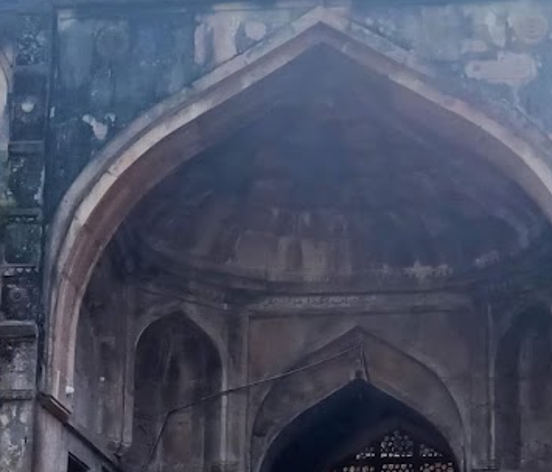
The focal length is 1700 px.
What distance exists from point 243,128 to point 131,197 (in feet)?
4.15

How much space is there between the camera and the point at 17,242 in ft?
45.1

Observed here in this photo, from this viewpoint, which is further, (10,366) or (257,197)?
(257,197)

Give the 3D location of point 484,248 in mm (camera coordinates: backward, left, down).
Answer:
(-15875, -1953, 115)

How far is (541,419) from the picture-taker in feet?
51.4

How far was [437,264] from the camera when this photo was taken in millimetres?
16143

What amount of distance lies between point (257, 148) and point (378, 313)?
2.11 metres

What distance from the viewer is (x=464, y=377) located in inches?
629

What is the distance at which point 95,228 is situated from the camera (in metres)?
14.1

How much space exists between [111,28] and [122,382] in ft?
11.3

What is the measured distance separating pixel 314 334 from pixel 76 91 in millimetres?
3650

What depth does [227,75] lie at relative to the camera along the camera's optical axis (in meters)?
14.0

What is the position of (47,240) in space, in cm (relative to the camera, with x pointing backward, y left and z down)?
(-1373, 183, 4)

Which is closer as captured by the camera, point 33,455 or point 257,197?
point 33,455

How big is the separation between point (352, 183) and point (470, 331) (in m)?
1.79

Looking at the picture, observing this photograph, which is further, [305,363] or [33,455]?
[305,363]

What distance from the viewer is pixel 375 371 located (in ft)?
53.4

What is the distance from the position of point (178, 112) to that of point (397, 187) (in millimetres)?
2731

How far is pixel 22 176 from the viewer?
1390 centimetres

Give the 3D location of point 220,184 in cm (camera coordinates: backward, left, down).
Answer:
(-1575, 51, -47)

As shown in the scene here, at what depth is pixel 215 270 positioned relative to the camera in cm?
1621
